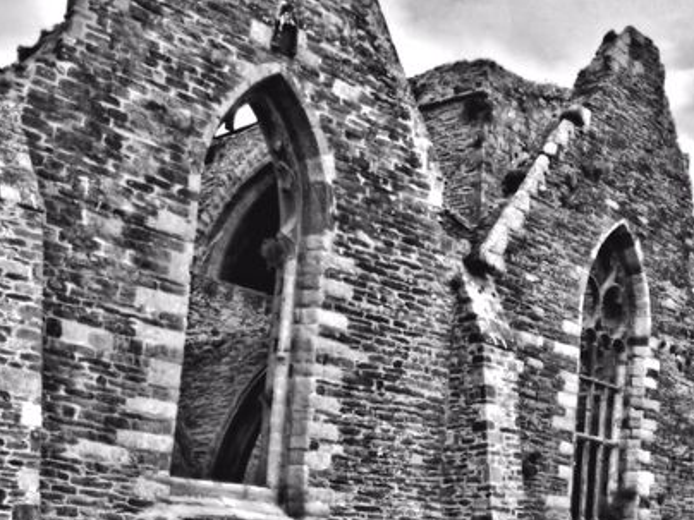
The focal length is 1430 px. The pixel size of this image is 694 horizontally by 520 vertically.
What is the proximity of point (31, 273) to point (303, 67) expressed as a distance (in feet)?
13.6

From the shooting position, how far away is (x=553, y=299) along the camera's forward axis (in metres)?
17.0

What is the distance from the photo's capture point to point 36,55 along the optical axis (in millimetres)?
12461

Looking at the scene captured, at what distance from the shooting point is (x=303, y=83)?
1463cm

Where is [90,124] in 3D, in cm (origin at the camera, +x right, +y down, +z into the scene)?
(-220, -117, 1269)

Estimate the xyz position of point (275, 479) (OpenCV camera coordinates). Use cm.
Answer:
(-68, 211, 1380)

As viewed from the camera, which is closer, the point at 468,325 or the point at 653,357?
the point at 468,325

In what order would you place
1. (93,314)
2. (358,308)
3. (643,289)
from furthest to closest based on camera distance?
1. (643,289)
2. (358,308)
3. (93,314)

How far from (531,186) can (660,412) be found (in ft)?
12.6

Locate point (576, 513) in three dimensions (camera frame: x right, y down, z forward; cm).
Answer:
(288, 320, 1774)

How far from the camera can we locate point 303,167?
14.8m

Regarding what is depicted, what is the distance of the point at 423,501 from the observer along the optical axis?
49.1ft

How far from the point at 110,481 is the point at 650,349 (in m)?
8.75

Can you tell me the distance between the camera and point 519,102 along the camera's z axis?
65.5ft

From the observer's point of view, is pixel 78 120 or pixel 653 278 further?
pixel 653 278

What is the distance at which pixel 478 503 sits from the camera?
1495 cm

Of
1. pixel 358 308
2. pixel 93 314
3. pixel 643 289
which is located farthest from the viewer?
pixel 643 289

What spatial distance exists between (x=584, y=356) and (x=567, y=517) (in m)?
2.52

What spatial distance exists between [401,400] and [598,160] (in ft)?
16.5

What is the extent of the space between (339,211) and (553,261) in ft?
11.9

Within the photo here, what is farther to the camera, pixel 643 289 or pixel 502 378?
pixel 643 289

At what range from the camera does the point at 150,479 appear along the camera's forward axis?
12447 millimetres

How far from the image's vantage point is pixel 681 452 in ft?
62.0
